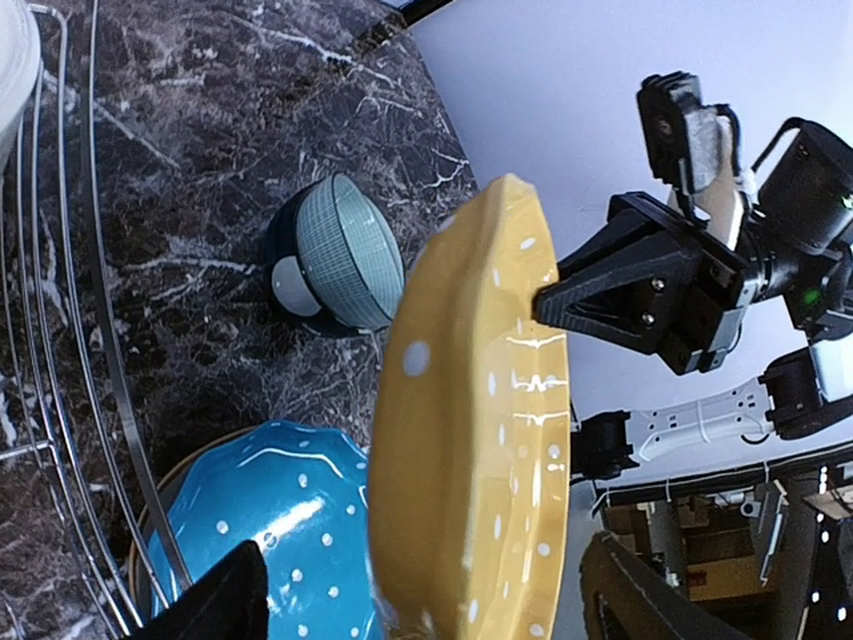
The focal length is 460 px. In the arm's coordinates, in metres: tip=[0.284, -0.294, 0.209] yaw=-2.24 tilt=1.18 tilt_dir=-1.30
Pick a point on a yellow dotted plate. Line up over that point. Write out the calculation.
Yellow dotted plate: pixel (469, 456)
Where the gripper would land: (126, 513)
Offset right in the picture ≈ -0.025 m (measured parallel to the ground, though from here the point appears right of the landing spot)
Offset up in the picture ≈ 0.020 m
Picture right, in the arm's axes = (cos(yaw), sin(yaw)) = (cos(-2.24), sin(-2.24)) = (-0.620, -0.784)
Picture up, in the arm's axes = (-sin(yaw), cos(yaw)) = (0.784, -0.620)
Move = offset right * picture right + offset up * picture up = -0.025 * (-0.620, -0.784) + 0.020 * (0.784, -0.620) = (0.031, 0.007) m
Target = tip + move = (0.284, -0.294) + (0.031, 0.007) = (0.315, -0.287) m
Length of the move = sqrt(0.031^2 + 0.007^2) = 0.032 m
Lined up to begin with (within 0.02 m)? 0.032 >= 0.02, so no
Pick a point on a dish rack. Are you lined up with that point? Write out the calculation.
Dish rack: pixel (51, 446)
Where the gripper would land: (126, 513)
Offset right in the picture ≈ -0.047 m
Offset up in the picture ≈ 0.028 m
Picture right, in the arm's axes = (cos(yaw), sin(yaw)) = (cos(-2.24), sin(-2.24)) = (-0.620, -0.784)
Picture up, in the arm's axes = (-sin(yaw), cos(yaw)) = (0.784, -0.620)
Move = offset right * picture right + offset up * picture up = -0.047 * (-0.620, -0.784) + 0.028 * (0.784, -0.620) = (0.051, 0.019) m
Target = tip + move = (0.284, -0.294) + (0.051, 0.019) = (0.335, -0.275) m
Length of the move = sqrt(0.051^2 + 0.019^2) = 0.054 m
Lined up (within 0.02 m)? 0.054 >= 0.02, so no
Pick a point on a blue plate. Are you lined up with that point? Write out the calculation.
Blue plate: pixel (283, 487)
Where the gripper would land: (126, 513)
Offset right in the picture ≈ 0.086 m
Offset up in the picture ≈ 0.026 m
Picture right, in the arm's axes = (cos(yaw), sin(yaw)) = (cos(-2.24), sin(-2.24)) = (-0.620, -0.784)
Picture up, in the arm's axes = (-sin(yaw), cos(yaw)) = (0.784, -0.620)
Move = offset right * picture right + offset up * picture up = 0.086 * (-0.620, -0.784) + 0.026 * (0.784, -0.620) = (-0.033, -0.084) m
Target = tip + move = (0.284, -0.294) + (-0.033, -0.084) = (0.251, -0.378) m
Length of the move = sqrt((-0.033)^2 + (-0.084)^2) = 0.090 m
Lined up (within 0.02 m)? 0.090 >= 0.02, so no
